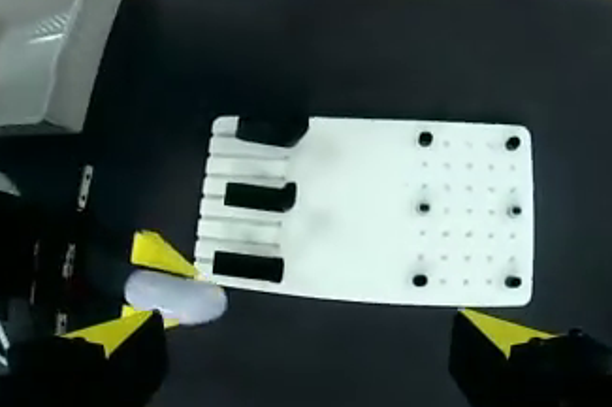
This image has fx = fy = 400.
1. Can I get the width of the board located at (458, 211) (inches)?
6.2 in
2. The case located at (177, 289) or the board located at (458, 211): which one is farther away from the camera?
the board
